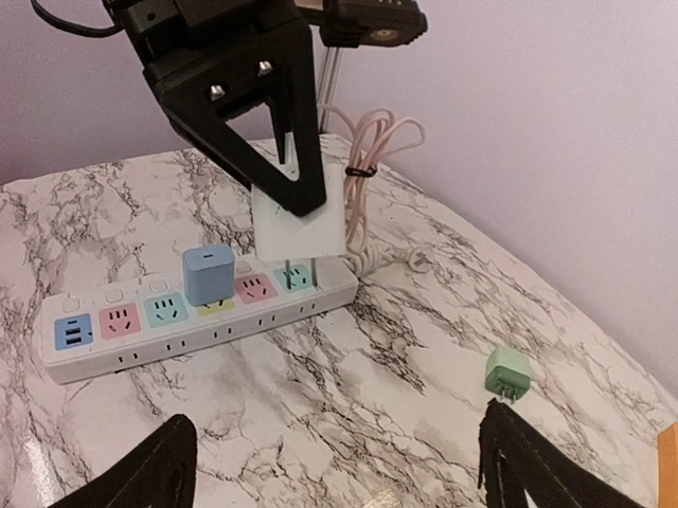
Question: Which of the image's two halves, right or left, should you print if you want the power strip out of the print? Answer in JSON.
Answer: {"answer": "right"}

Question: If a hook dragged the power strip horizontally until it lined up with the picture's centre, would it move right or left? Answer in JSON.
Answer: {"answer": "right"}

